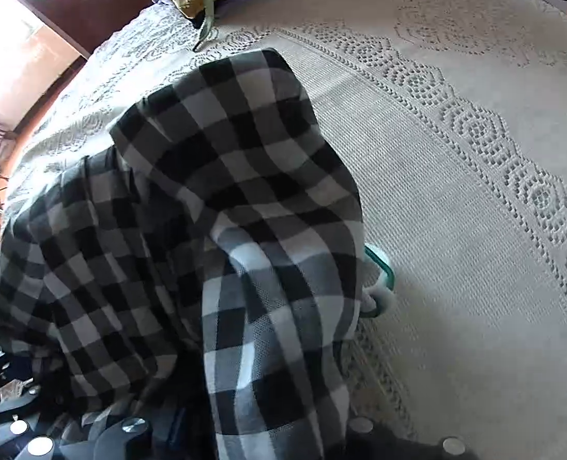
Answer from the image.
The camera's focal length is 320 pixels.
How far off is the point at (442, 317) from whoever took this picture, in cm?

About 11.0 cm.

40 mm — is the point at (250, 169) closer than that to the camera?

No

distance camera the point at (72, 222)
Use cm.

About 9.4 cm from the camera.

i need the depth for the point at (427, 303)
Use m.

Maybe 0.114 m.

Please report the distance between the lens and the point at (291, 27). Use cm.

Around 22.0 cm.

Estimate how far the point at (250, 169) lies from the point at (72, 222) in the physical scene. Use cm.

Close to 6.5 cm.

